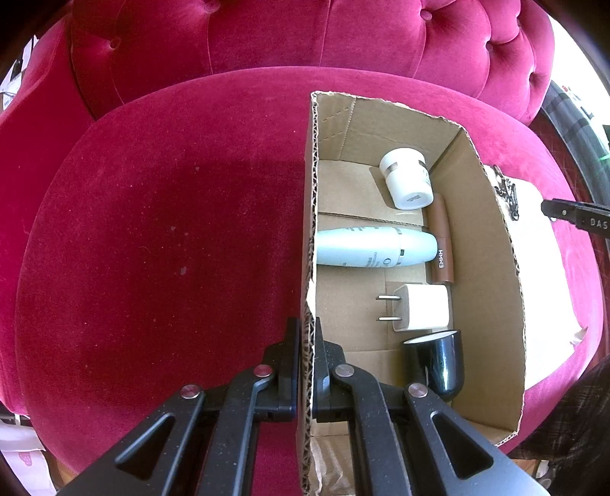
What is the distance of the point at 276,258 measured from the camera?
0.146 meters

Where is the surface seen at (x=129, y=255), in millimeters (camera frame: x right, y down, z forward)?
(-132, -7, 143)

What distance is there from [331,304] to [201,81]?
1.126 feet

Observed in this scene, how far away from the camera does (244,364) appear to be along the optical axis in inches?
4.85

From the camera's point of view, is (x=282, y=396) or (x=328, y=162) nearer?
(x=282, y=396)

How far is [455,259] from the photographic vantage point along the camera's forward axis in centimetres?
14.1

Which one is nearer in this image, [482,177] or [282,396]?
[282,396]

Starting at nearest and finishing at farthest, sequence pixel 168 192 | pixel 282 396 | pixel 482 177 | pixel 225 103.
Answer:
pixel 282 396 → pixel 482 177 → pixel 168 192 → pixel 225 103

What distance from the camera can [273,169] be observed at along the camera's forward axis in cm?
17.1

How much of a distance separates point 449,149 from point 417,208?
0.056m

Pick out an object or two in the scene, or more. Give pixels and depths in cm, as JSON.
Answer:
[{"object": "cardboard box", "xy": [492, 275], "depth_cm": 10.4}, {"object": "sofa seat", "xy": [160, 237], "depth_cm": 14.9}]

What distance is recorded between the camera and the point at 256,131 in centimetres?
18.8

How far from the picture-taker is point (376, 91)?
8.97 inches

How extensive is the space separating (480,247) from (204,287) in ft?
0.583

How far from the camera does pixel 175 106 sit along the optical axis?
0.212m

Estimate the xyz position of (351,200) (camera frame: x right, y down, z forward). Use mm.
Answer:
(35, -45, 159)

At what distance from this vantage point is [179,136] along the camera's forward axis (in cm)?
18.8

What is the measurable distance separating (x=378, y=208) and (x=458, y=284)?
80 millimetres
